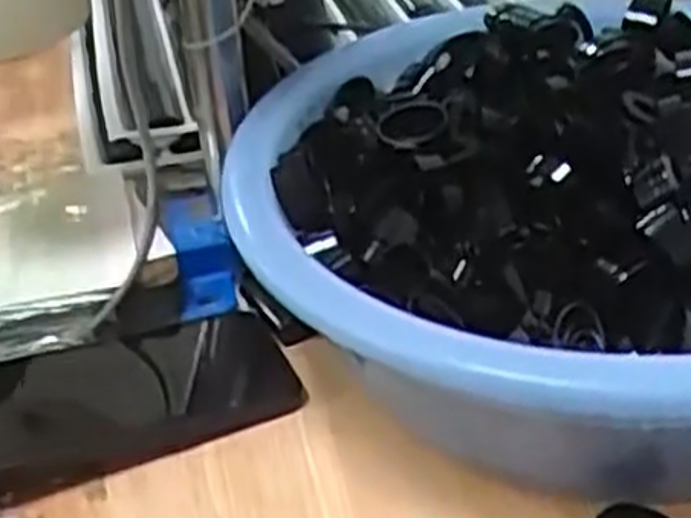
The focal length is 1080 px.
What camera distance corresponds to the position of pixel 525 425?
0.408 meters

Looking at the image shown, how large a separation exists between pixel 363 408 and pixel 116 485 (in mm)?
124

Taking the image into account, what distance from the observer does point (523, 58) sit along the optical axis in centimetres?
63.1

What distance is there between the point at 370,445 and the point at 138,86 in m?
0.462

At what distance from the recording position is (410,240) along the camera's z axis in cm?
48.7

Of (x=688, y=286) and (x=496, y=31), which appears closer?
(x=688, y=286)

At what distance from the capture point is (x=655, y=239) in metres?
0.489

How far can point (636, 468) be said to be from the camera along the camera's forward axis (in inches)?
16.84

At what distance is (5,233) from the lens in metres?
0.617

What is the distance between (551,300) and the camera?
0.473 metres

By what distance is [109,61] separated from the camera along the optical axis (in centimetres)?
82.9

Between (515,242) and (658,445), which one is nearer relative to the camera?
(658,445)

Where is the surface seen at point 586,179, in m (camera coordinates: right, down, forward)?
(0.128, -0.042, 0.571)

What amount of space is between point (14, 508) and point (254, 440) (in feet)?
0.360

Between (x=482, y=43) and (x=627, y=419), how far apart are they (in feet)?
1.041

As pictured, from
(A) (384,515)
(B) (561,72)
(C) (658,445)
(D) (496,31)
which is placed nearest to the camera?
(C) (658,445)

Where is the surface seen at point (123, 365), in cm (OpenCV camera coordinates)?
(-11.3, 5.4, 55.0)

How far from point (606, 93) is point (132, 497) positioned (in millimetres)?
314

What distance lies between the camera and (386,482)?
0.484m

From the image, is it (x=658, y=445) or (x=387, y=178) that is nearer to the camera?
(x=658, y=445)

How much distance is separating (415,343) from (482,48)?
31.4 cm

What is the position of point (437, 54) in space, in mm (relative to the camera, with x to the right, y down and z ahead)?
(55, -121, 634)

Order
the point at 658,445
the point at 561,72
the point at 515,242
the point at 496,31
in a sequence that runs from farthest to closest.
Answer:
the point at 496,31, the point at 561,72, the point at 515,242, the point at 658,445
